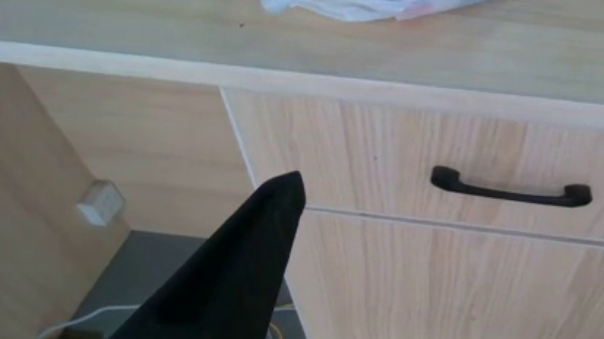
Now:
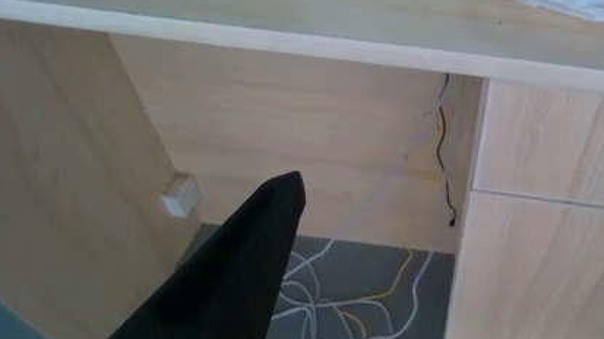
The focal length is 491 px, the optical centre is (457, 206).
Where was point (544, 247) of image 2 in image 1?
[360, 260]
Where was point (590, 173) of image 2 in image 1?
[366, 183]
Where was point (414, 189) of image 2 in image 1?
hidden
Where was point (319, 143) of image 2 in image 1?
[229, 148]
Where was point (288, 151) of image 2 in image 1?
[200, 155]
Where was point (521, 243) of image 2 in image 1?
[335, 256]
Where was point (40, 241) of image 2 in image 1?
out of view
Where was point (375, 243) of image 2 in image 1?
hidden
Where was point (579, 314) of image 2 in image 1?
[430, 327]
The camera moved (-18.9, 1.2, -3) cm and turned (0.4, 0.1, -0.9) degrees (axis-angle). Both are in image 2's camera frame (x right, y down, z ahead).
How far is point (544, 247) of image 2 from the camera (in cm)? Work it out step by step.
Match in image 1: (360, 260)
Lens distortion: small
Without the rotation = (360, 260) rotated by (-0.4, -0.1, 0.9) degrees = (358, 262)
Shift in x = 358 - 544 = -186 px
Pixels from centre = 358 - 457 = -99 px
Depth = (focal length × move right - pixels from centre × move ahead) / shift = (491 × (-18.9) - (-99) × (-3)) / (-186) = (-9279.9 - 297) / (-186) = -9576.9 / (-186) = 51.5 cm
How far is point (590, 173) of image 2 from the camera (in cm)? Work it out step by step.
Match in image 1: (366, 183)
Lens distortion: small
Without the rotation = (366, 183) rotated by (-0.4, -0.1, 0.9) degrees = (365, 185)
Shift in x = 365 - 590 = -225 px
Pixels from centre = 365 - 457 = -92 px
Depth = (focal length × move right - pixels from centre × move ahead) / shift = (491 × (-18.9) - (-92) × (-3)) / (-225) = (-9279.9 - 276) / (-225) = -9555.9 / (-225) = 42.5 cm
